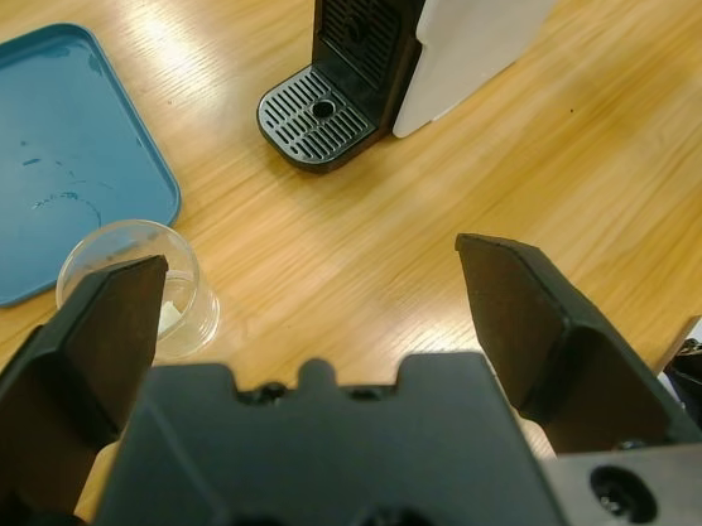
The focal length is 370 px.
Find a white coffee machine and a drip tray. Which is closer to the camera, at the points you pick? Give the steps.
White coffee machine: pixel (414, 32), depth ≈ 22.6 cm
Drip tray: pixel (307, 117), depth ≈ 30.5 cm
Compare the depths: 22.6 < 30.5
Closer: white coffee machine
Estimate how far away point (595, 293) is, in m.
0.302
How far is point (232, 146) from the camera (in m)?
0.323
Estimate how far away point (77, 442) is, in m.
0.081
